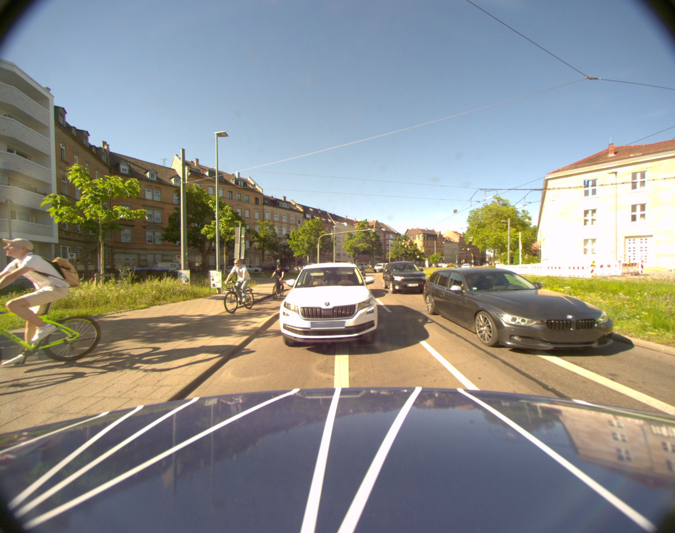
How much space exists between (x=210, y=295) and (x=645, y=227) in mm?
42553

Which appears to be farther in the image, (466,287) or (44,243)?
(44,243)

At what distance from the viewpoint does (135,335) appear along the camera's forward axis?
5.57 metres

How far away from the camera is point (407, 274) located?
39.4 ft

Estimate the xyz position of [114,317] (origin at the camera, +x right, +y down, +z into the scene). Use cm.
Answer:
(-670, 145, 708)

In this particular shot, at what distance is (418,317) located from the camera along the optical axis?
752cm

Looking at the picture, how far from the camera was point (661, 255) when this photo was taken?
2504cm

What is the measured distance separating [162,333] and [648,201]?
43482mm

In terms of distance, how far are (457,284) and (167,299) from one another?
10.9 metres

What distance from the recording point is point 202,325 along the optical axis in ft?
21.4

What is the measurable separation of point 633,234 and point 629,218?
183 centimetres

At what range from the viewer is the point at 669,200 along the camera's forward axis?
24.7 metres

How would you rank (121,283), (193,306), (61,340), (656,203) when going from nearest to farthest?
(61,340)
(193,306)
(121,283)
(656,203)

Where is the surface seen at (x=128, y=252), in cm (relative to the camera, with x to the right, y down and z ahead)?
(-3289, -261, 3704)

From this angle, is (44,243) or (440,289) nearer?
(440,289)

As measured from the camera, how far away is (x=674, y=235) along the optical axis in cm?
2458

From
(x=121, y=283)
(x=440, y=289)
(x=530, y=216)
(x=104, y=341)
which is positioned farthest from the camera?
(x=530, y=216)

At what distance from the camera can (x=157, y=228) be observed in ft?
131

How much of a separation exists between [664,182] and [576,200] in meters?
6.62

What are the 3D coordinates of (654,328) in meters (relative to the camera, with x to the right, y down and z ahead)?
(6.19, 1.16, 4.66)

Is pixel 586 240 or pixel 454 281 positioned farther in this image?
pixel 586 240

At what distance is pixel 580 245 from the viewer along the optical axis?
1138 inches

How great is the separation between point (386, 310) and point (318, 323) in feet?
16.9
